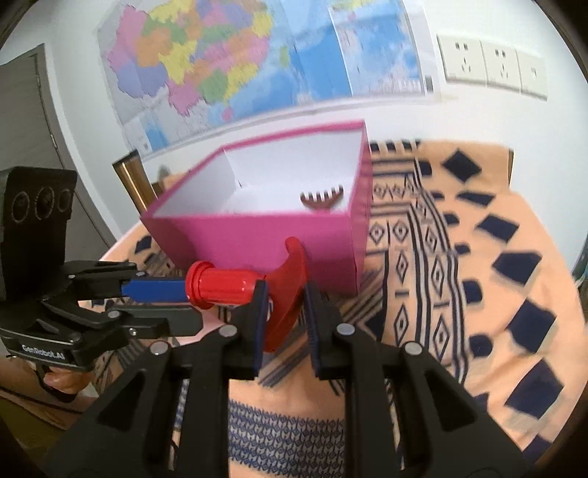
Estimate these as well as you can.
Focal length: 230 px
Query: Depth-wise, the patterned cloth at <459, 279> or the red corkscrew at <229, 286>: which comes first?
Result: The red corkscrew.
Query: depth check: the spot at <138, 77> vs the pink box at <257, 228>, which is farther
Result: The spot at <138, 77>.
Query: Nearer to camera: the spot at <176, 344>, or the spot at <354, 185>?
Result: The spot at <354, 185>.
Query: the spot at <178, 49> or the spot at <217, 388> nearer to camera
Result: The spot at <217, 388>.
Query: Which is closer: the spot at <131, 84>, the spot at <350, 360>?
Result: The spot at <350, 360>.
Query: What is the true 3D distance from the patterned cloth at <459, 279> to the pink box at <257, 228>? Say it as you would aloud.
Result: Twenty-one centimetres.
